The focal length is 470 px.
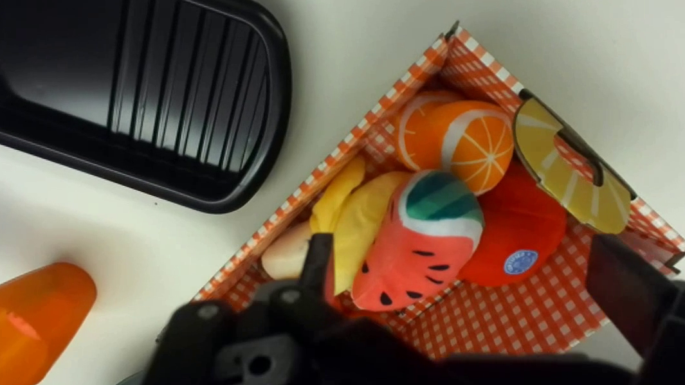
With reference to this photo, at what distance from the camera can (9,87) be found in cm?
36.6

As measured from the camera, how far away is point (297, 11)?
1.043 ft

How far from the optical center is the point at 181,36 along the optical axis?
33.3 cm

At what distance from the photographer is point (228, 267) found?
279mm

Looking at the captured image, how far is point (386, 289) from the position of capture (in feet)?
0.91

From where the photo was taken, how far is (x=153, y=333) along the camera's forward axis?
1.430ft

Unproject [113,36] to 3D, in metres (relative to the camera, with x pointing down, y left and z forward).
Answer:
(-0.110, 0.160, 0.339)

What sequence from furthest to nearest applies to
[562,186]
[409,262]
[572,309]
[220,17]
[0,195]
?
[0,195], [220,17], [572,309], [409,262], [562,186]

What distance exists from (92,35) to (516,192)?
0.31 m

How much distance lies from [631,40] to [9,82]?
439mm

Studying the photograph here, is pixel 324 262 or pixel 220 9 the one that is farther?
pixel 220 9

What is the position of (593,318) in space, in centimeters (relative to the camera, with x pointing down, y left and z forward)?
(7.2, -14.2, 26.1)

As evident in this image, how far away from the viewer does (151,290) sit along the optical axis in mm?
418

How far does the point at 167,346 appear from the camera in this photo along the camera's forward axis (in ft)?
0.32

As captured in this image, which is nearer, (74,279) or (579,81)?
(579,81)

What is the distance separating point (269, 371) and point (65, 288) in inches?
13.57

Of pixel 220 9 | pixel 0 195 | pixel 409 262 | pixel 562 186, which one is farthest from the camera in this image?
pixel 0 195

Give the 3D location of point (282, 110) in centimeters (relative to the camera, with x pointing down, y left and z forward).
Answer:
(-5.5, 4.0, 31.5)

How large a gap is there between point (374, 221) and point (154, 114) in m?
0.18

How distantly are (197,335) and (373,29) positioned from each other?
261 mm

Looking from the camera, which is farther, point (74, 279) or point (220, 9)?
point (74, 279)

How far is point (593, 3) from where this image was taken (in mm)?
291

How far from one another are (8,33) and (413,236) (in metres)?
0.33
